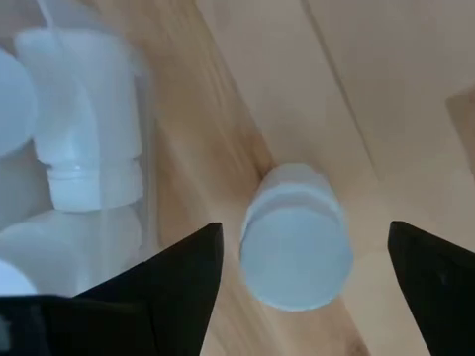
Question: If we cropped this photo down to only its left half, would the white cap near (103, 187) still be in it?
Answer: Yes.

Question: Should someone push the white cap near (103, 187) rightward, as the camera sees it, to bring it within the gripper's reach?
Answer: Yes.

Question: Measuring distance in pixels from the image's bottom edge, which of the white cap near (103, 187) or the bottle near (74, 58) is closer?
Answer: The white cap.

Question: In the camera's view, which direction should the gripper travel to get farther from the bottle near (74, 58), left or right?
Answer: Right.

